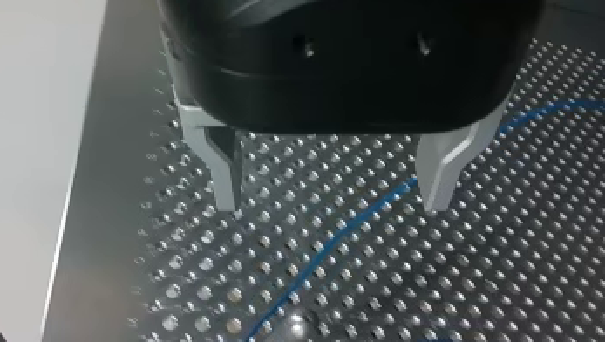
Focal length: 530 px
Say the depth of the spot at column 133, row 68. [metres] Roughly is fine. -> 0.42
I want to know how far the spot at column 595, row 271 is from the camera. [metres] Roughly is fine. -> 0.45
nearer the camera? the spot at column 588, row 142 or the spot at column 150, row 287 -> spot at column 150, row 287
